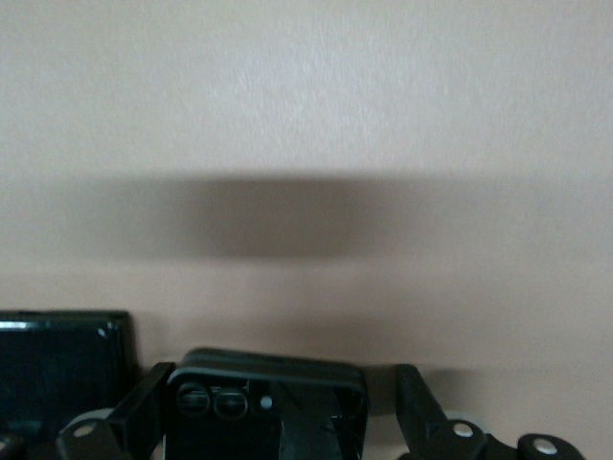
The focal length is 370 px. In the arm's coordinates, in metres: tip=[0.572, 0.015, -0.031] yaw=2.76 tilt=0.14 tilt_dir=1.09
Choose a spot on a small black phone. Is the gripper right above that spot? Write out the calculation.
Small black phone: pixel (268, 407)
Going straight down, the gripper lands at: (286, 374)
Error right in the image ≈ -0.003 m
Error up in the image ≈ 0.011 m (measured parallel to the ground, though from here the point appears below the landing spot)
Image right, in the arm's axes = (cos(yaw), sin(yaw)) = (cos(2.76), sin(2.76)) = (-0.928, 0.372)
Image up, in the arm's axes = (-sin(yaw), cos(yaw)) = (-0.372, -0.928)
Move = error right · image right + error up · image up = -0.003 · (-0.928, 0.372) + 0.011 · (-0.372, -0.928) = (-0.001, -0.011) m
Goal = tip + move = (0.572, 0.015) + (-0.001, -0.011) = (0.571, 0.004) m
Distance to move = √((-0.001)² + (-0.011)²) = 0.011 m
Lined up (within 0.02 m)? 0.011 < 0.02, so yes
